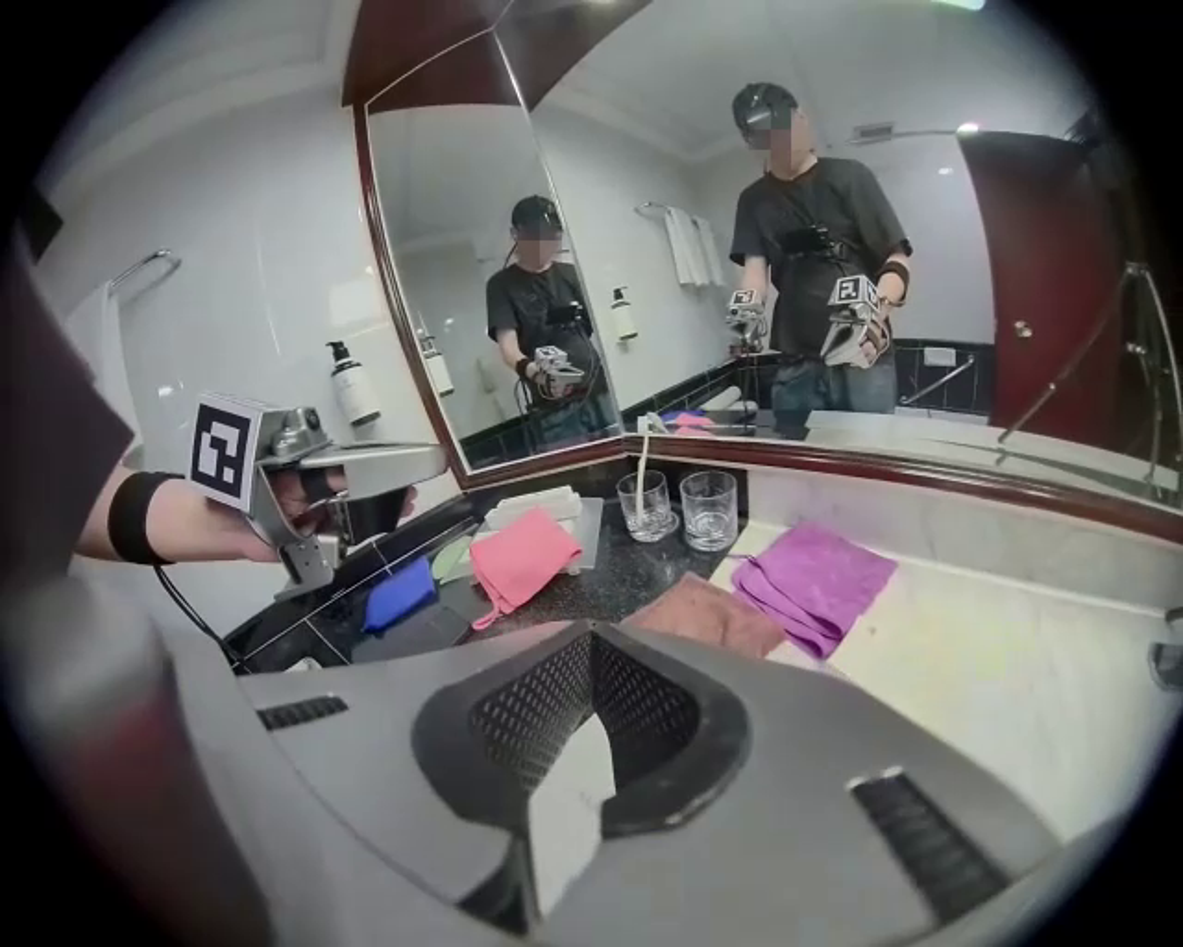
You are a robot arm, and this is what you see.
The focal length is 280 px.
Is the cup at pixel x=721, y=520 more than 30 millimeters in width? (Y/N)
Y
